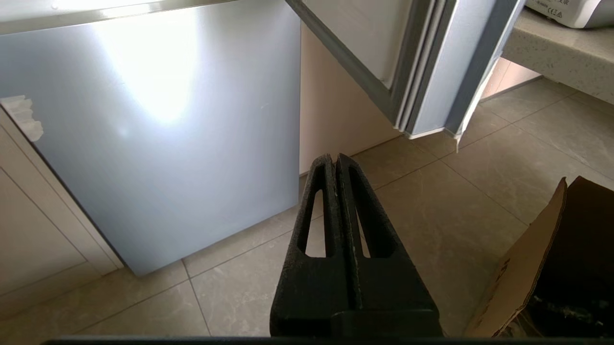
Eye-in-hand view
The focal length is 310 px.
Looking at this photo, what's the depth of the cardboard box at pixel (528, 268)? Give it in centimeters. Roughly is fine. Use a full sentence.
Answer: From the lens, the cardboard box at pixel (528, 268) is about 76 cm away.
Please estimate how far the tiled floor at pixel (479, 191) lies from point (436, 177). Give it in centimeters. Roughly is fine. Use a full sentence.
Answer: A straight line from the tiled floor at pixel (479, 191) to point (436, 177) would be 18 cm long.
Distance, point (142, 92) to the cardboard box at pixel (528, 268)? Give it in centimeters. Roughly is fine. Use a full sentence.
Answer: A string stretched from point (142, 92) to the cardboard box at pixel (528, 268) would measure 99 cm.
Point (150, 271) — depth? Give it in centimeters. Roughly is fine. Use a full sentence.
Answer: The photo places point (150, 271) at a depth of 101 cm.
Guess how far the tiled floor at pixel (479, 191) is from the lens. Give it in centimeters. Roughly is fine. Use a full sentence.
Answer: The depth of the tiled floor at pixel (479, 191) is 134 cm.
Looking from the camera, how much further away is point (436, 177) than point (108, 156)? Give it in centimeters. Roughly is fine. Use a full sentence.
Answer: The front-to-back separation from point (108, 156) back to point (436, 177) is 69 cm.
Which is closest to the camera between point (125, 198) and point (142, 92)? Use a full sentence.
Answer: Of point (125, 198) and point (142, 92), the camera is closer to point (142, 92).
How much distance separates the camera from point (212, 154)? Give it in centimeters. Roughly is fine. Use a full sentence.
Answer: From the look of it, point (212, 154) is 86 cm from the camera.
